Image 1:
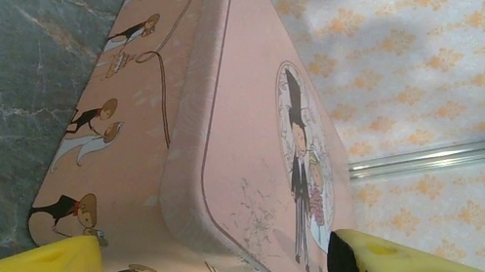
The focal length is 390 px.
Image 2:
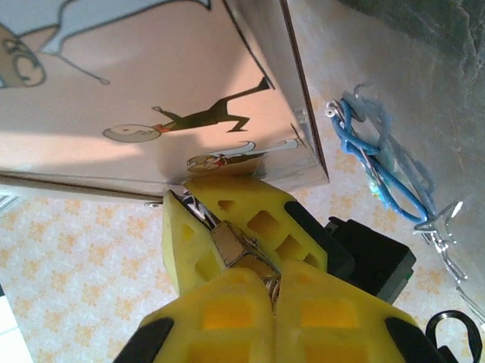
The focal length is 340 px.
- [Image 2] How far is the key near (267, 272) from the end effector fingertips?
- 0.4 inches
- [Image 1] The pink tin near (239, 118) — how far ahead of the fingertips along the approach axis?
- 2.9 inches
